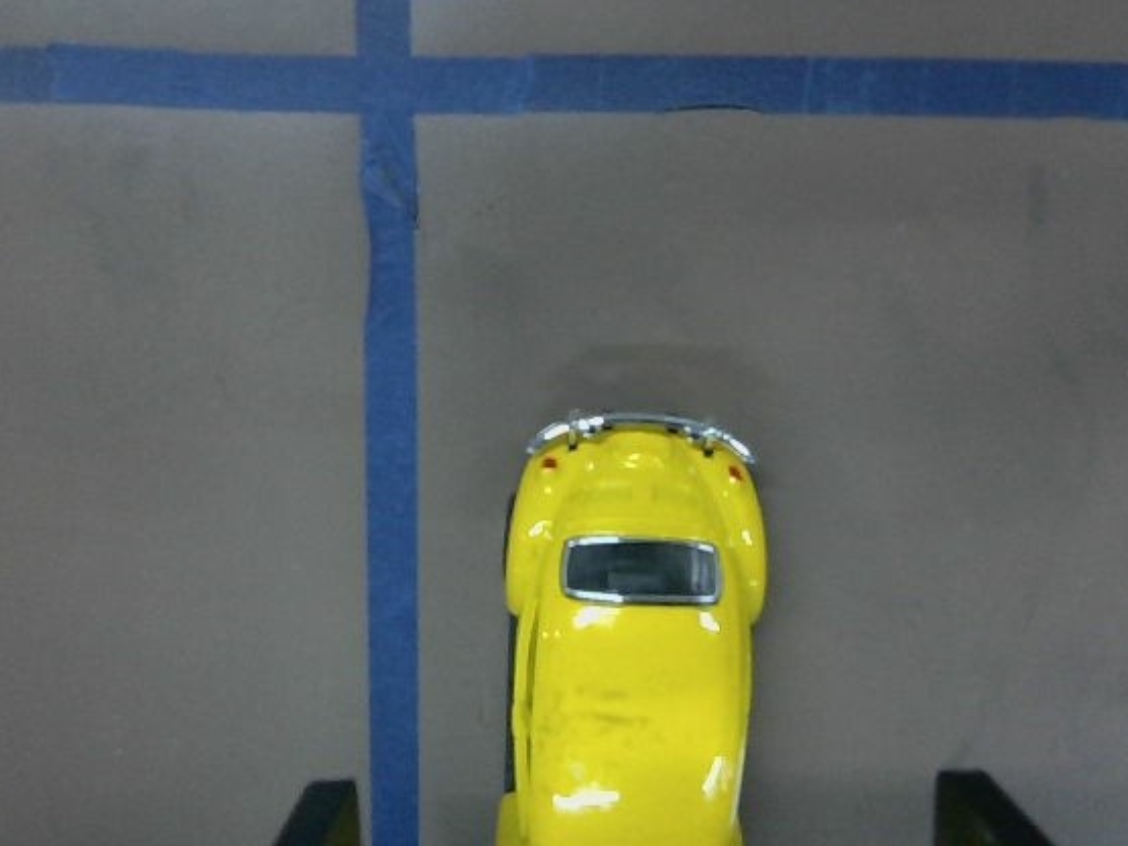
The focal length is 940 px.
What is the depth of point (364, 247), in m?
0.179
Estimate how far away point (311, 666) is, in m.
0.193
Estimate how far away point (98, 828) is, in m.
0.200
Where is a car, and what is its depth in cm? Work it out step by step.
Position in the image: (637, 531)
Edges: (511, 676), (750, 683)
Span in pixels = √((750 - 511)² + (683 - 676)²) = 239 px
True span ≈ 4.3 cm
Distance = focal length · true span / span in pixels = 940 · 4.3 / 239 = 16.9 cm
